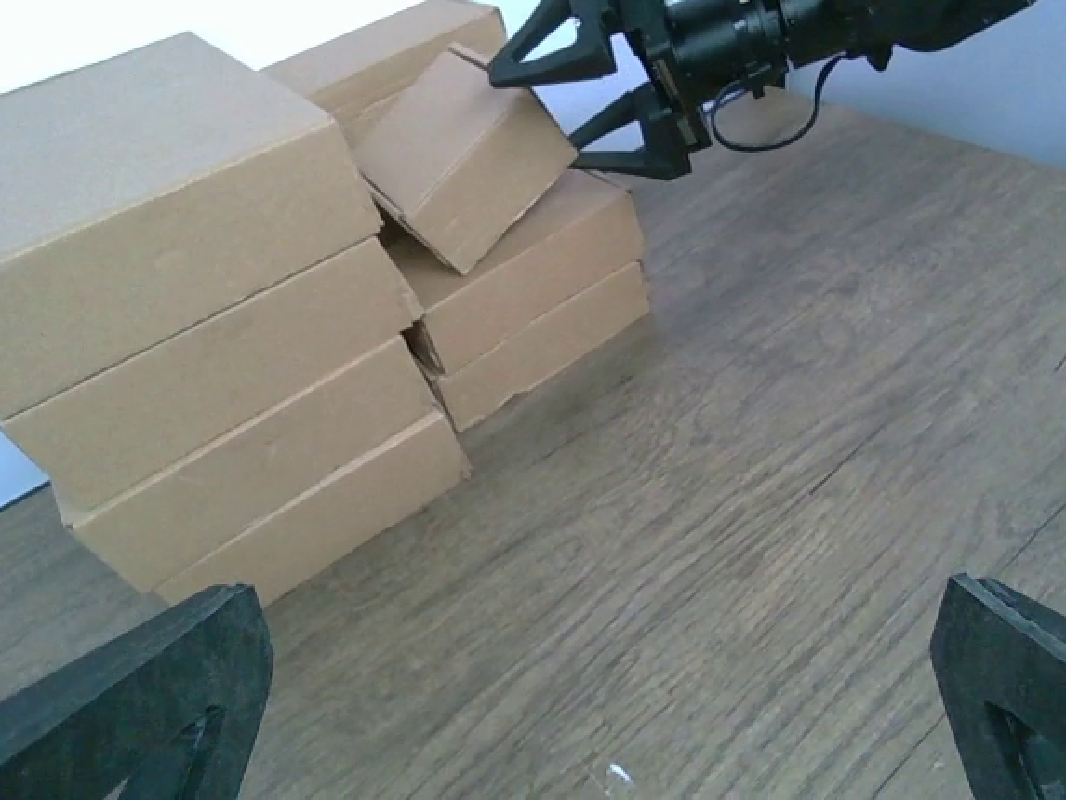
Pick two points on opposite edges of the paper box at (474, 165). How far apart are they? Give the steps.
Actual size ≈ 11.6 cm
Endpoints: (401, 97), (523, 212)
Size in the image = √((523 - 401)² + (212 - 97)²) = 168 px
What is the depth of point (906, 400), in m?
0.477
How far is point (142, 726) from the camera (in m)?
0.071
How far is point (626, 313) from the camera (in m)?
0.567
